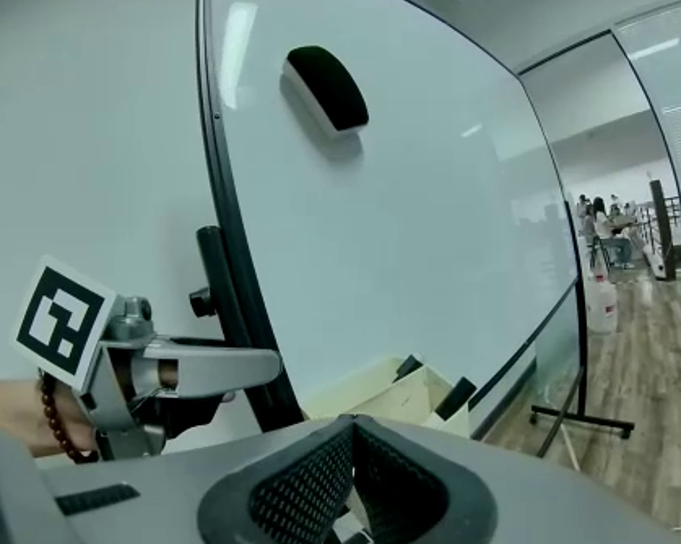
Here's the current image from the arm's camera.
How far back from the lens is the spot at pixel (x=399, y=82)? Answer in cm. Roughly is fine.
Around 36 cm

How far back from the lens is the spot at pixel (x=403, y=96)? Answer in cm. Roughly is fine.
Around 36 cm

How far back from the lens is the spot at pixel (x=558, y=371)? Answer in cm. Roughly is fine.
Around 136 cm

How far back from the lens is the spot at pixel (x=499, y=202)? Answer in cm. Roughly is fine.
Around 48 cm

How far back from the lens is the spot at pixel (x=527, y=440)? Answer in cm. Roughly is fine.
Around 97 cm

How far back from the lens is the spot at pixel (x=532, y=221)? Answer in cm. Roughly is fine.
Around 56 cm

